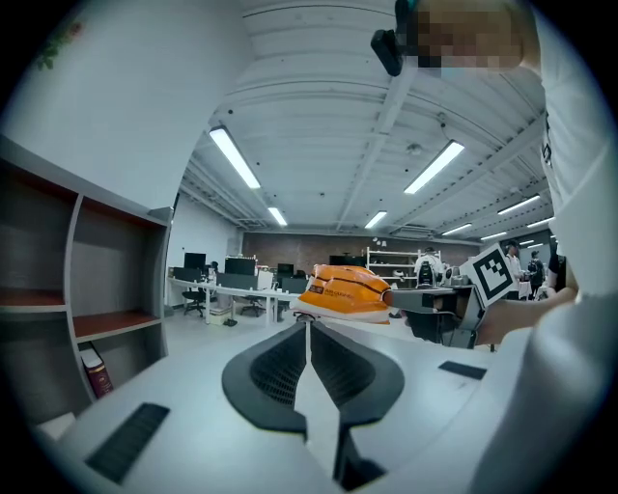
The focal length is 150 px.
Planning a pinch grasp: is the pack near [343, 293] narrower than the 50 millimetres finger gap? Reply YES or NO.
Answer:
NO
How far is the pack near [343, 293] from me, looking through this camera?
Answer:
Approx. 195 millimetres
